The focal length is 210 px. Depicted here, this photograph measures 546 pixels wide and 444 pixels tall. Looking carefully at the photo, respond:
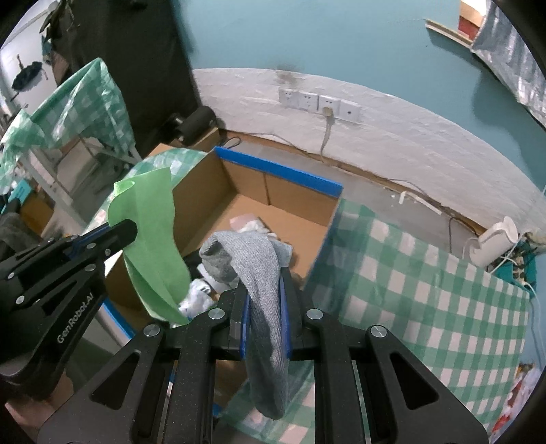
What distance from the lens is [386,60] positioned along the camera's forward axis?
43.2 cm

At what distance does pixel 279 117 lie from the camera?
2.867ft

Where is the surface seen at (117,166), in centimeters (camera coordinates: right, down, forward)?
(-96.4, -36.1, 111.1)

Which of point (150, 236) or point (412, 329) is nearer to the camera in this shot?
point (150, 236)

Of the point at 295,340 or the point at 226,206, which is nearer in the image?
the point at 295,340

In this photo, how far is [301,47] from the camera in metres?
0.545

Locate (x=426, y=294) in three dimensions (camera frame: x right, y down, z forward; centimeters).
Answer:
(27.7, 12.6, 26.7)

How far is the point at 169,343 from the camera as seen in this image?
0.064m

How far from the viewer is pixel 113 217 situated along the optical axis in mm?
133

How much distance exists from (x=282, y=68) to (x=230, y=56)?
249 millimetres

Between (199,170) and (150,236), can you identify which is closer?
(150,236)

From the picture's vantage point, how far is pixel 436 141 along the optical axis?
1.746 feet

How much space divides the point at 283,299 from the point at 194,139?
104.3 centimetres

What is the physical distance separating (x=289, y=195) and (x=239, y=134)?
887 mm

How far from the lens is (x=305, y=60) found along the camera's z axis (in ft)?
1.928

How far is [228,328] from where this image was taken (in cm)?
7.5

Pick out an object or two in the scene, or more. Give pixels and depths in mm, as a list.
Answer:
- grey knitted sock (259, 269): 105 mm
- open brown cardboard box (252, 184): 367 mm

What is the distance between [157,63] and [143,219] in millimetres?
939
